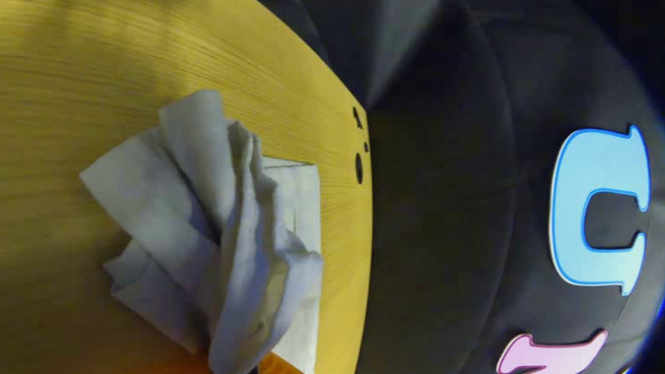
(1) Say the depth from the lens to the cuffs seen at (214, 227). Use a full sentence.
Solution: The camera is separated from the cuffs seen at (214, 227) by 0.105 m.
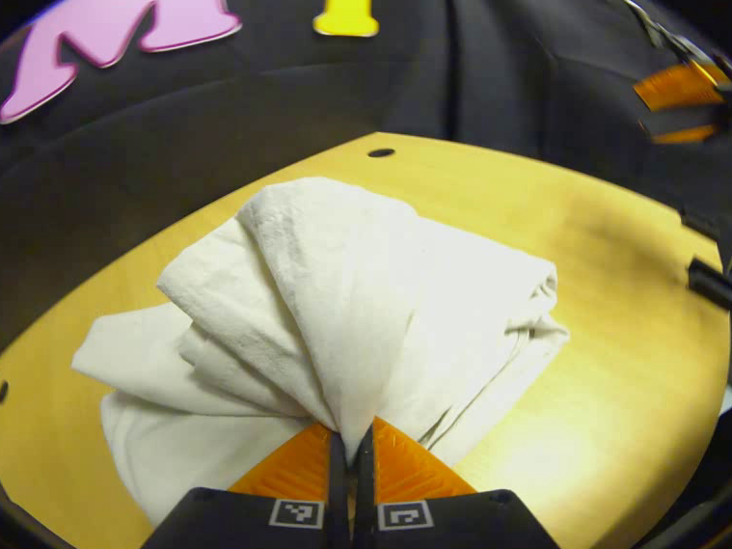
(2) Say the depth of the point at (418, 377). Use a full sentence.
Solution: The camera is separated from the point at (418, 377) by 0.142 m.
